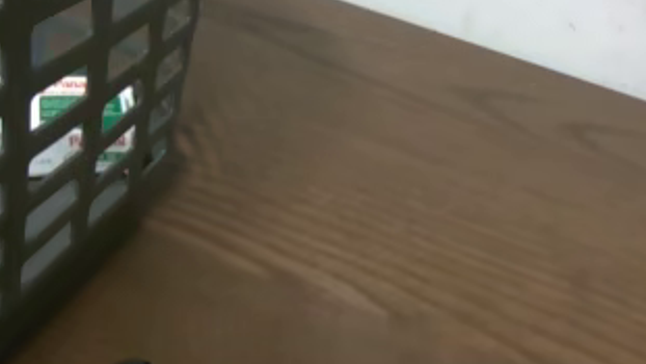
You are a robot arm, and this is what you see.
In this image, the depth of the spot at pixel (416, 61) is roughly 54 centimetres.
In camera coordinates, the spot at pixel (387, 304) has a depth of 33 centimetres.
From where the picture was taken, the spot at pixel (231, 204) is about 37 centimetres away.
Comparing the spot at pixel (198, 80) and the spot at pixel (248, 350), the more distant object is the spot at pixel (198, 80).
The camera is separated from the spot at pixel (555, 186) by 44 centimetres.
